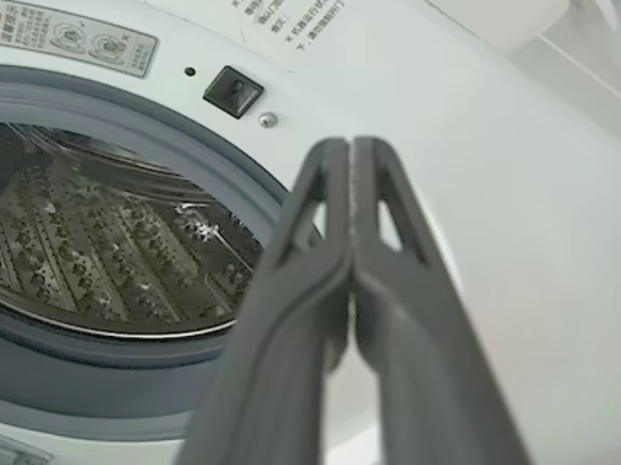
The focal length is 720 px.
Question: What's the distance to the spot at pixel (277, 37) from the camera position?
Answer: 29.7 centimeters

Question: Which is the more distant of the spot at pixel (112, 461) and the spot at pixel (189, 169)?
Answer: The spot at pixel (112, 461)

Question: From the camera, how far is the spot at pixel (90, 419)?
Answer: 58.1 centimeters

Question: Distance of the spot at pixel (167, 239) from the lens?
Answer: 87.2 centimeters

